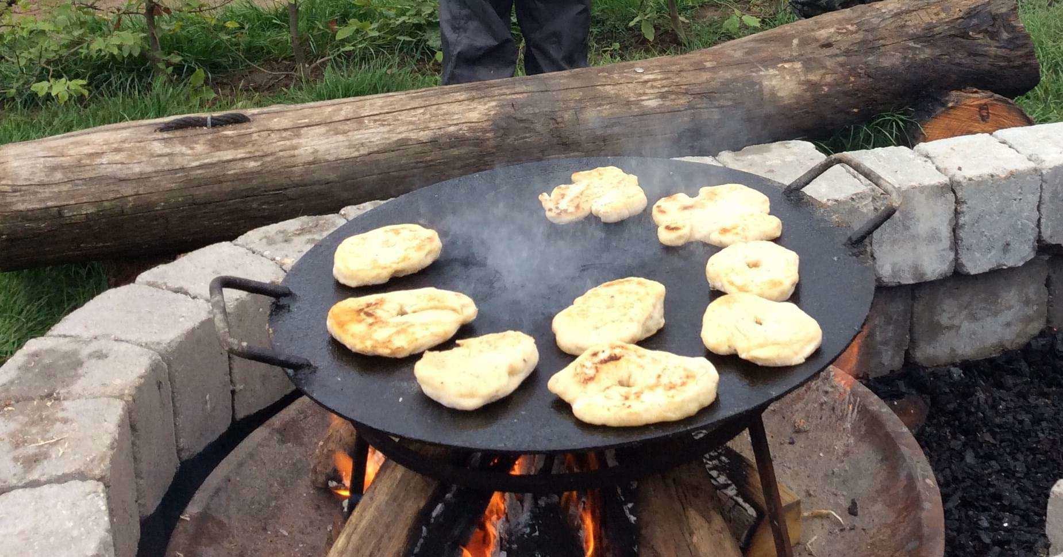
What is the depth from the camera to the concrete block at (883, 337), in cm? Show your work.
Edges: (897, 286), (880, 376)
Physical size across the view ≈ 37.4 cm
Size in pixels = √((897 - 880)² + (376 - 286)²) = 92 px
Focal length ≈ 900 px
Depth = focal length × physical size / size in pixels = 900 × 37.4 / 92 = 365.9 cm
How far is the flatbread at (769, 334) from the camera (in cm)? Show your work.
Edges: (702, 319), (821, 343)
Physical size across the view ≈ 24.8 cm
Size in pixels = √((821 - 702)² + (343 - 319)²) = 121 px
Depth = focal length × physical size / size in pixels = 900 × 24.8 / 121 = 184.5 cm
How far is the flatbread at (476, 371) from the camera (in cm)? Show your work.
Edges: (422, 391), (537, 350)
Physical size across the view ≈ 24.3 cm
Size in pixels = √((537 - 422)² + (391 - 350)²) = 122 px
Depth = focal length × physical size / size in pixels = 900 × 24.3 / 122 = 179.3 cm
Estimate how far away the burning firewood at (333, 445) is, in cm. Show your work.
Edges: (344, 419), (318, 487)
Physical size across the view ≈ 22.1 cm
Size in pixels = √((344 - 318)² + (487 - 419)²) = 73 px
Depth = focal length × physical size / size in pixels = 900 × 22.1 / 73 = 272.5 cm
